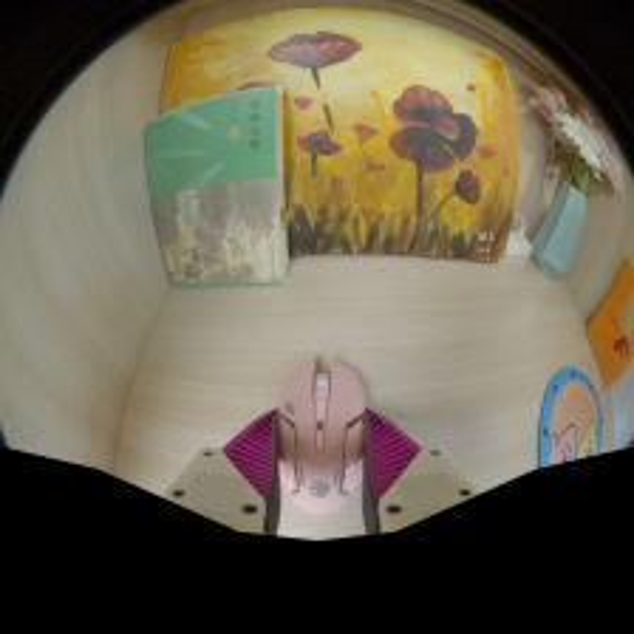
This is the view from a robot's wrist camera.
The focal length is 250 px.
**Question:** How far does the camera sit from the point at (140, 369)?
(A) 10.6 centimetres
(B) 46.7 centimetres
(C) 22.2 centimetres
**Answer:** (C)

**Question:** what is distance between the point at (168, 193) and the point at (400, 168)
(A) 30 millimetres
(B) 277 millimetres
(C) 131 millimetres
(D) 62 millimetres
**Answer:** (B)

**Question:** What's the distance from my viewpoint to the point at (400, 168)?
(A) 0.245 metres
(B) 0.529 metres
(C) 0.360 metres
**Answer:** (A)

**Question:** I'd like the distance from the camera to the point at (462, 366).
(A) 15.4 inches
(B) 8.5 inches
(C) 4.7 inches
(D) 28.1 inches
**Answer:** (B)

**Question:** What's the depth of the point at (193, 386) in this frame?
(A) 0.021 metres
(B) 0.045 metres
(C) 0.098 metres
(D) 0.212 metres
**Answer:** (D)

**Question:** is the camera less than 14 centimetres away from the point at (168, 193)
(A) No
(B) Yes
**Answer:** (A)

